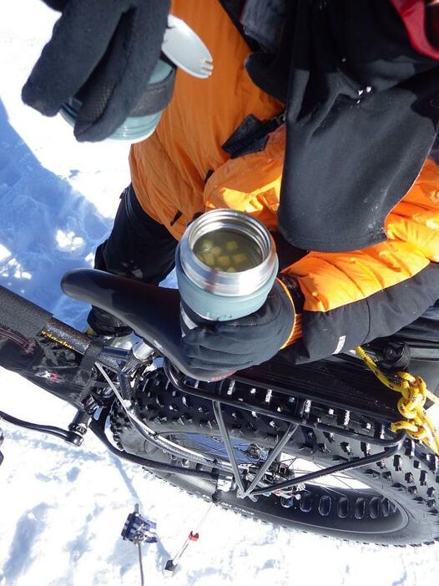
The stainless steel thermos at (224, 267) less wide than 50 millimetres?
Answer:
no
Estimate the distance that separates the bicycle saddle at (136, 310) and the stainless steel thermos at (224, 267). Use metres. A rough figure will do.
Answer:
Close to 0.22 metres.
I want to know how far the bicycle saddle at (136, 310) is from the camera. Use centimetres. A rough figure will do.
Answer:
93 centimetres from the camera.
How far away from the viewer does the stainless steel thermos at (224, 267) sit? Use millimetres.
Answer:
It's roughly 739 millimetres from the lens.
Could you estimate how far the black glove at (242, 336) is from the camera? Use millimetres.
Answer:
About 799 millimetres from the camera.
